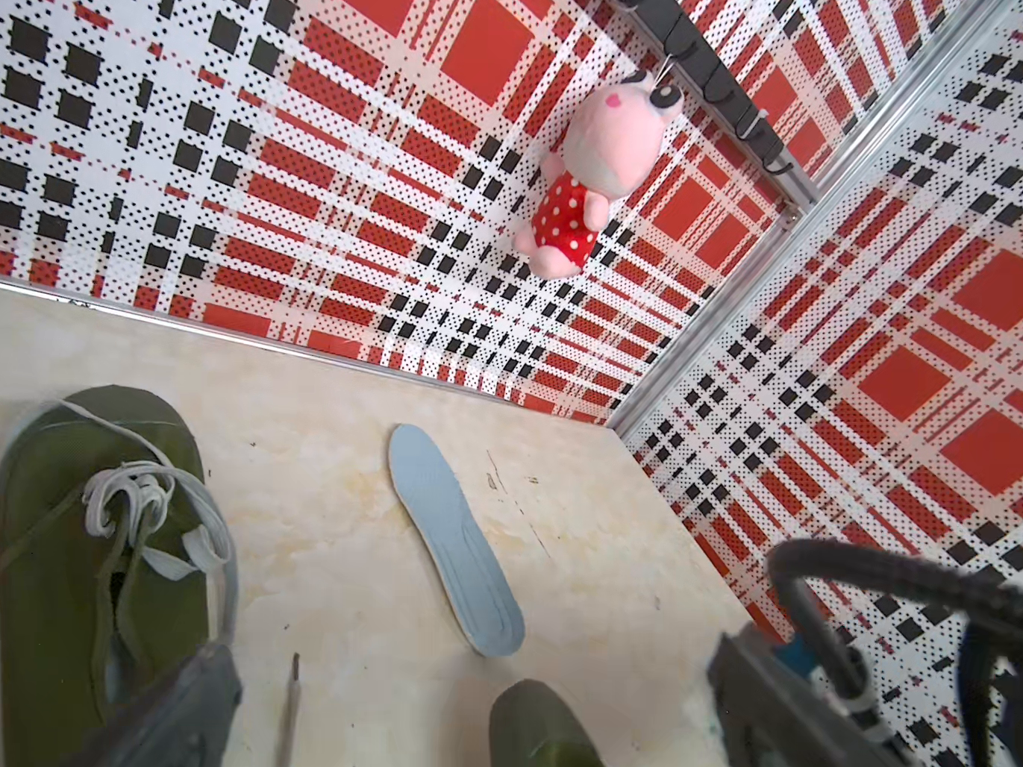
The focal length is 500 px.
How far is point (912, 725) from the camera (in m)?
0.589
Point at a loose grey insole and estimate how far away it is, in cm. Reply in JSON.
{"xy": [454, 537], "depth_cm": 46.2}
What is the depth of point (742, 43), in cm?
55.6
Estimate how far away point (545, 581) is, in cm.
50.0
